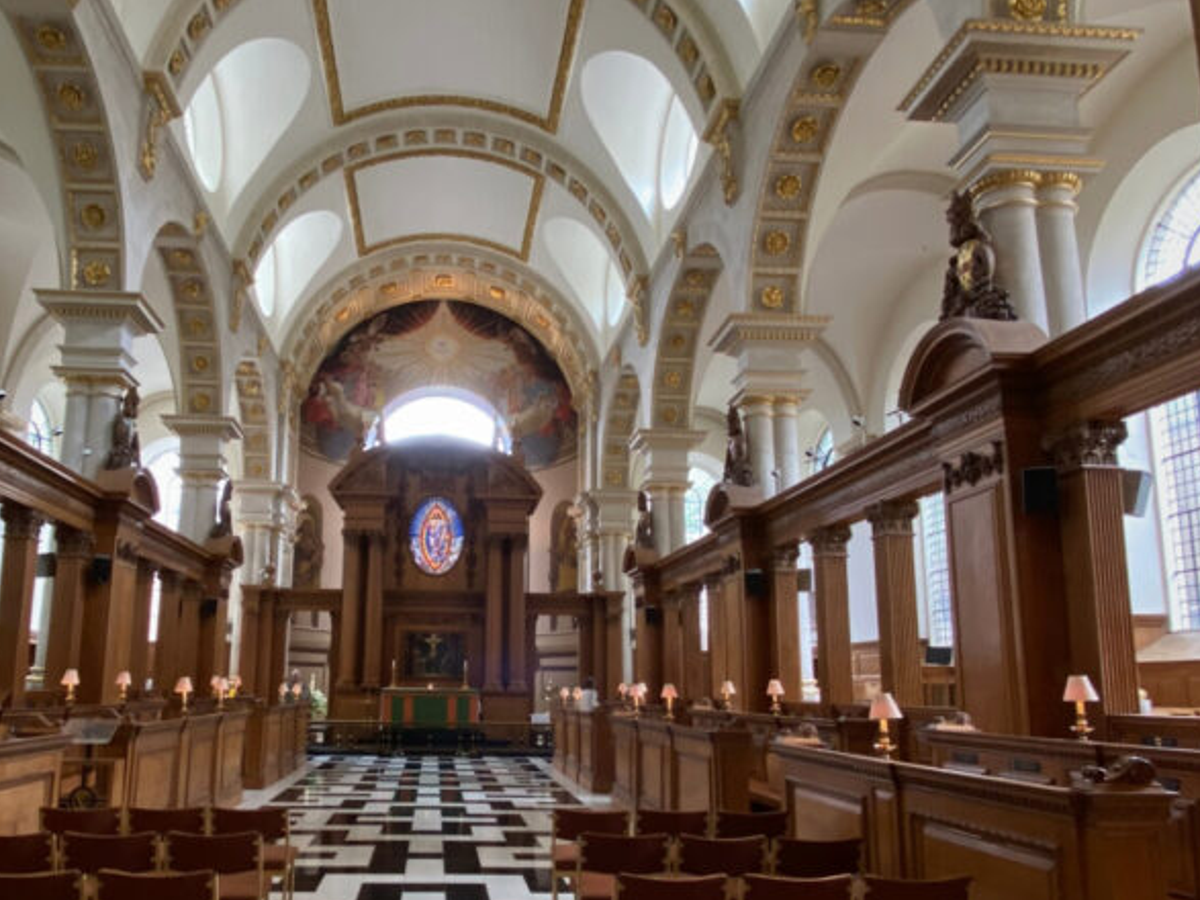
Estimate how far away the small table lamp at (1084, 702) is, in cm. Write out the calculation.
Opposite edges: (1073, 674), (1091, 738)
Real size ≈ 41.5 cm
Size in the image = sqrt((1091 - 1073)^2 + (738 - 674)^2) = 66 px
Focal length ≈ 1020 px
Depth = focal length * real size / size in the image = 1020 * 41.5 / 66 = 641.4 cm
